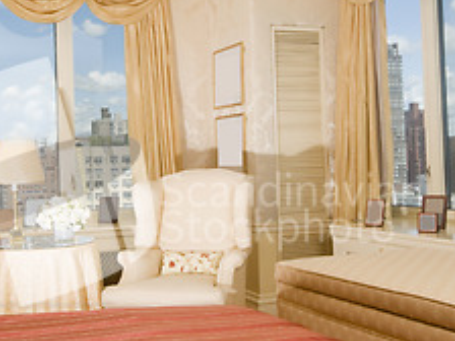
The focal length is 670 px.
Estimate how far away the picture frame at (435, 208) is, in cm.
427.7
